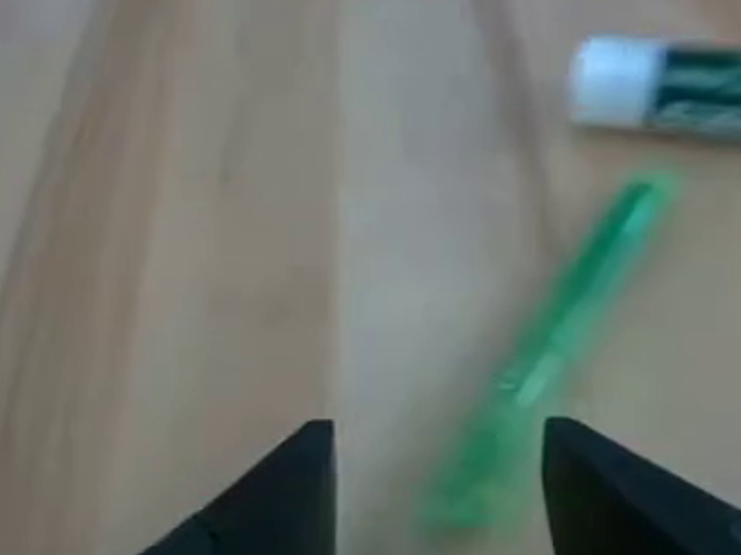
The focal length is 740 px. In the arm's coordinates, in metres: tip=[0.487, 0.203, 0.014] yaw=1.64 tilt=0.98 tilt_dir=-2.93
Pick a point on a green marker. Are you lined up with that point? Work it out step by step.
Green marker: at (474, 483)
Where the gripper would land if lowered vertically: (466, 491)
Offset right in the picture ≈ 0.002 m
Offset up in the picture ≈ 0.002 m
Picture right, in the arm's axes = (cos(yaw), sin(yaw)) = (cos(1.64), sin(1.64)) = (-0.069, 0.998)
Picture up, in the arm's axes = (-sin(yaw), cos(yaw)) = (-0.998, -0.069)
Move = offset right × picture right + offset up × picture up = 0.002 × (-0.069, 0.998) + 0.002 × (-0.998, -0.069) = (-0.002, 0.002) m
Goal = tip + move = (0.487, 0.203) + (-0.002, 0.002) = (0.485, 0.205) m
Length of the move = √((-0.002)² + 0.002²) = 0.003 m
Lined up (within 0.02 m)? 0.003 < 0.02, so yes
